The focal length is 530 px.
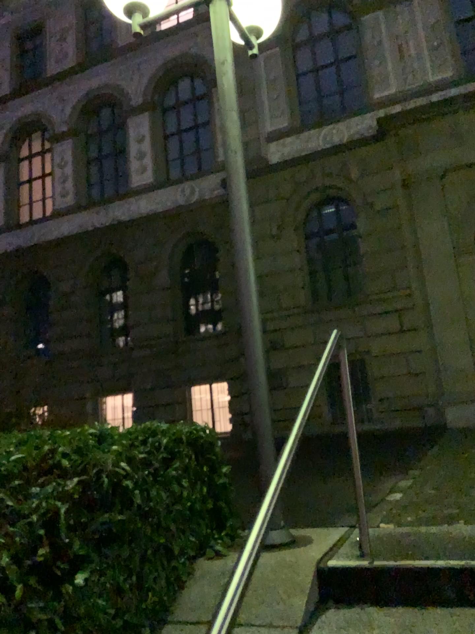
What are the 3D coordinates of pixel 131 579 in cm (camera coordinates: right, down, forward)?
(-40, 102, 201)

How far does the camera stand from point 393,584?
6.89ft

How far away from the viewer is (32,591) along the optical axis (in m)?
1.76

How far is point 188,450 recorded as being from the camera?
274 cm

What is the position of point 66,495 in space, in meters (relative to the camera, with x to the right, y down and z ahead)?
(-0.65, 0.71, 2.03)

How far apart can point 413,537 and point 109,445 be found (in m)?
1.45

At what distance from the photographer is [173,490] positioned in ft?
7.95

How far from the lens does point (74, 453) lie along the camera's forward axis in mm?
2311

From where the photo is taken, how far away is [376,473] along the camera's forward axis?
4.16 m

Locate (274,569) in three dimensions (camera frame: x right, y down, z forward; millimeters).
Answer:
(160, 1087, 2229)

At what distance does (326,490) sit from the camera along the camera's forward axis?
3824 millimetres

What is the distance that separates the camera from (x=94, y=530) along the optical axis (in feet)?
6.52

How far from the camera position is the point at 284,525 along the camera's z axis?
301 cm

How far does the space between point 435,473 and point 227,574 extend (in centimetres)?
213
